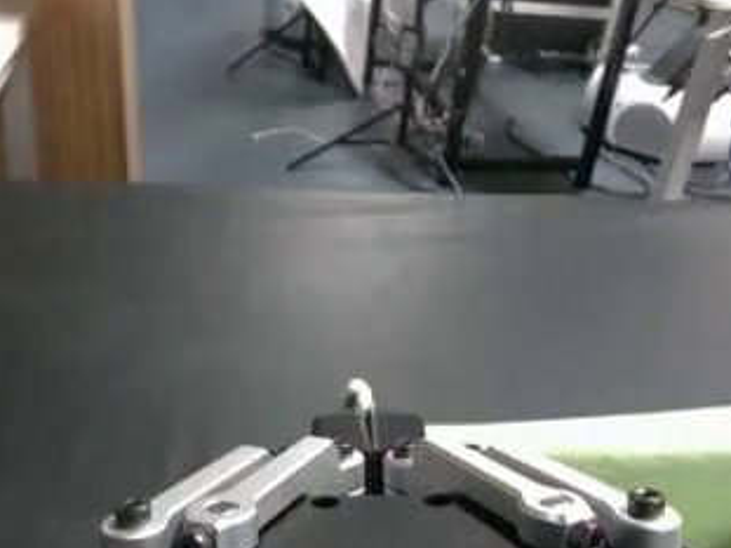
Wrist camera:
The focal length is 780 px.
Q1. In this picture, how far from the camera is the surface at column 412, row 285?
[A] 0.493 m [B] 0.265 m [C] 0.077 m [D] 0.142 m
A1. A

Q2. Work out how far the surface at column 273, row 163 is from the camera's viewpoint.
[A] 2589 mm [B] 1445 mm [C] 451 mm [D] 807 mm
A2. A

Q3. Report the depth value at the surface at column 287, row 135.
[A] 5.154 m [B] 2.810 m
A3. B

